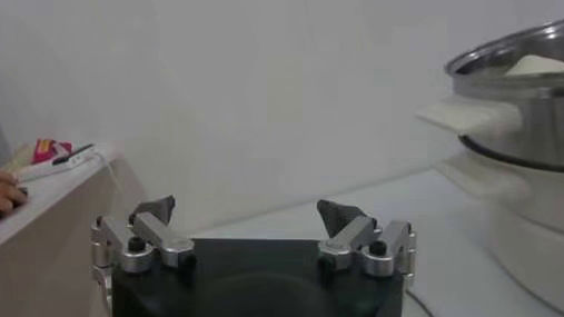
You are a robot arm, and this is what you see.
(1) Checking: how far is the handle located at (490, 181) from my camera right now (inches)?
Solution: 12 inches
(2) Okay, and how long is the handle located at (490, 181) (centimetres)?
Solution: 8 centimetres
